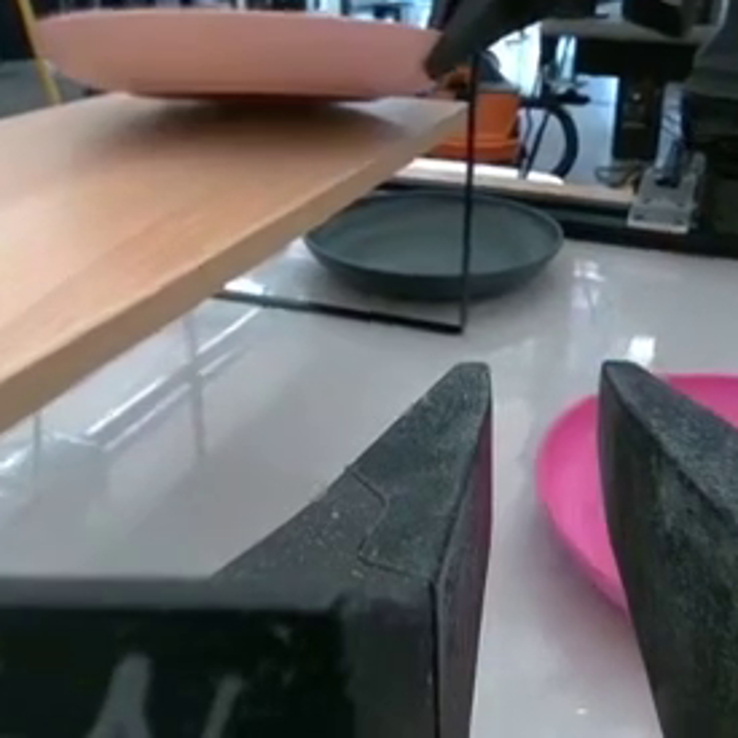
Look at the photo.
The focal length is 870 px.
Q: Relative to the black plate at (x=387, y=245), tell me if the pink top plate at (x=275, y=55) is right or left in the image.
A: Left.
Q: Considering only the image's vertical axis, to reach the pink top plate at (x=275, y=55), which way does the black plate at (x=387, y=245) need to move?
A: Up.
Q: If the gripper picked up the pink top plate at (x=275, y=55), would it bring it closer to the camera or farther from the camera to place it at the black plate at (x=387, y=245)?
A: Farther.
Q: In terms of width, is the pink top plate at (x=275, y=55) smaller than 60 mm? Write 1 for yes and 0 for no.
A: 1
